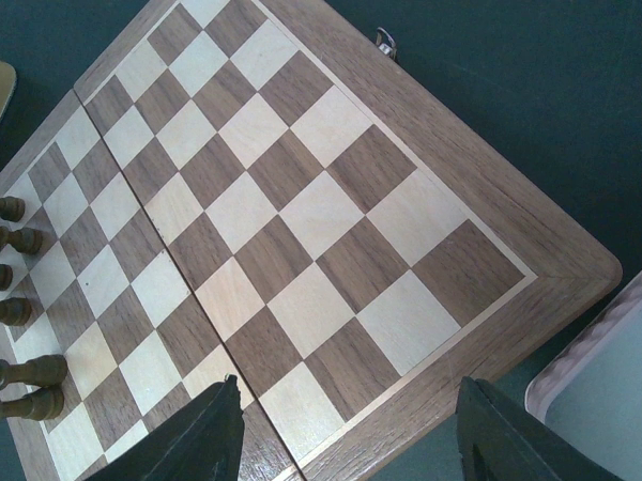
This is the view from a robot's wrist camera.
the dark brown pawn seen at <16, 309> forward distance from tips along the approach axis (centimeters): 12.8
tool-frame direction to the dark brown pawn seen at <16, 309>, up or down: down
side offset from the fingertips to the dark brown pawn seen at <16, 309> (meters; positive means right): -0.191
